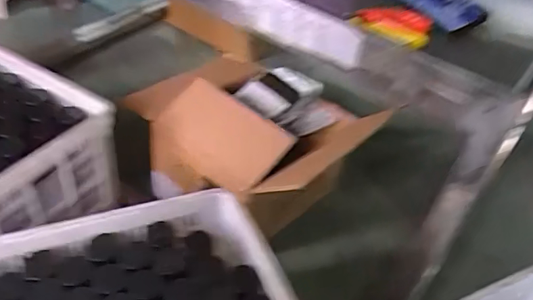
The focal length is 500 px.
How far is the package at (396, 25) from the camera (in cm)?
71.2
